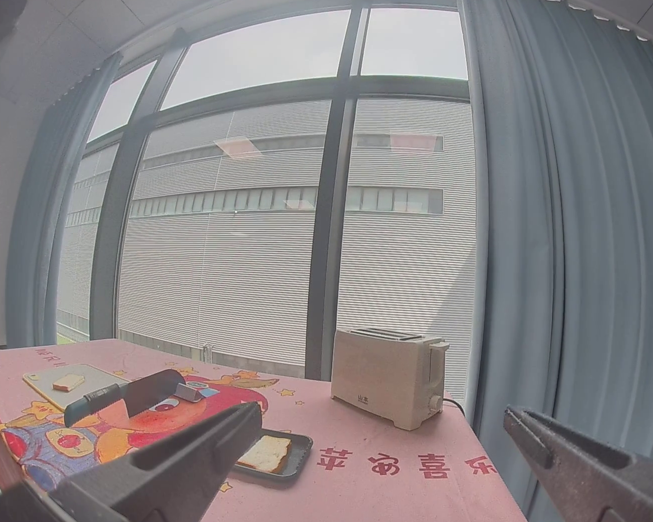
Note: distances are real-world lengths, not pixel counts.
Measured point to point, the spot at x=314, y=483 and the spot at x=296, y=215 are 103.2 cm apart.
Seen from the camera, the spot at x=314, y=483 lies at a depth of 25.7 cm.
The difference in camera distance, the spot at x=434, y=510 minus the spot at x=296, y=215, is -97.9 cm.
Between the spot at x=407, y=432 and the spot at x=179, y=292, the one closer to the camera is the spot at x=407, y=432.
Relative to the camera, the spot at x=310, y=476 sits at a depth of 27.2 cm.
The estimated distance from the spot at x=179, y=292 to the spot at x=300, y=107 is 111.9 cm.
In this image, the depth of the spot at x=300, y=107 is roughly 124.2 cm.
